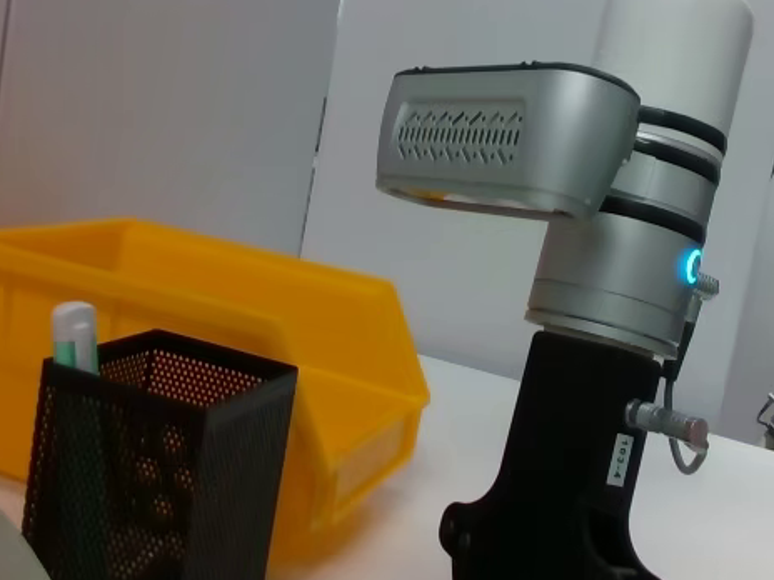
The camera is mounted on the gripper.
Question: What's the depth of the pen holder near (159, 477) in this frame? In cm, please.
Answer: About 36 cm.

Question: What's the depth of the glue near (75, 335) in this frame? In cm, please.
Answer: About 38 cm.

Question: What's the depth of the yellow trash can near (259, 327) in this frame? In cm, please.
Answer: About 45 cm.

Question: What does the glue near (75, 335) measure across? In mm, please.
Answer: About 15 mm.

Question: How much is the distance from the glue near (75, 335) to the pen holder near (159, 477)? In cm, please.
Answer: About 6 cm.

